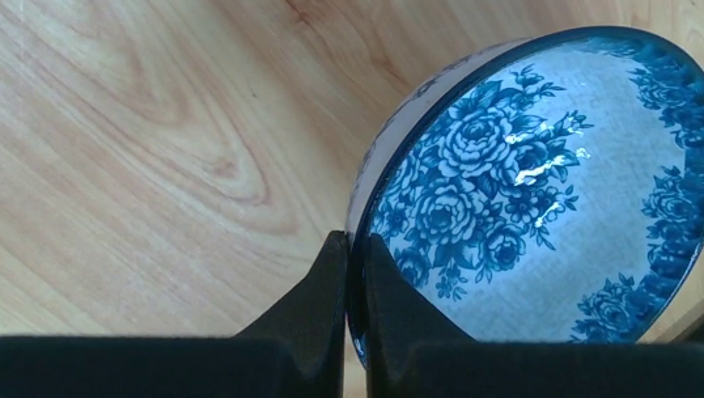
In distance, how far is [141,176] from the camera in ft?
0.616

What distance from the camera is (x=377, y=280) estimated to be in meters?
0.108

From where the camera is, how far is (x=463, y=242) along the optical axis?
7.24 inches

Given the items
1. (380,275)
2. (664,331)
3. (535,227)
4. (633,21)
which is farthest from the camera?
(664,331)

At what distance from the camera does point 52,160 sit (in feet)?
0.580

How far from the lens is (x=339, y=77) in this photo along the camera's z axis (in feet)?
0.644

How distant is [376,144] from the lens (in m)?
0.145

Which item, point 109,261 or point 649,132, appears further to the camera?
point 109,261

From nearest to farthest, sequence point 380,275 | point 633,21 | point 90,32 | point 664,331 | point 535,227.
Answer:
1. point 380,275
2. point 90,32
3. point 535,227
4. point 633,21
5. point 664,331

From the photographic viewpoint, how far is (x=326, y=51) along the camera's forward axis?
19.1 centimetres

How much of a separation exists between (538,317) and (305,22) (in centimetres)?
12.4

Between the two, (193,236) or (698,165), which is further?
(193,236)

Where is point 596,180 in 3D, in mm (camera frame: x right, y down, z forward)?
(79, -6, 181)

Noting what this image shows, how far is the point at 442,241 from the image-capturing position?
18.1 centimetres

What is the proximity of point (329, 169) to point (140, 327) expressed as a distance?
0.090 m

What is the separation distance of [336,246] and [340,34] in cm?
9.0

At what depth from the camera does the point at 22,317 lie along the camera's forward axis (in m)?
0.194

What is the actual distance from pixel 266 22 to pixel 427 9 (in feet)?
0.188

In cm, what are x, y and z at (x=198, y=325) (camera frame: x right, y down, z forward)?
(-5.8, 4.8, 21.7)

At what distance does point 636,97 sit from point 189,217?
14.9 cm

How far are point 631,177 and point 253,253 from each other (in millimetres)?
133

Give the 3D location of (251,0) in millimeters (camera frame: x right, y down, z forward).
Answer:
(-32, -63, 177)

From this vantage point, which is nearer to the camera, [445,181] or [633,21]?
[445,181]
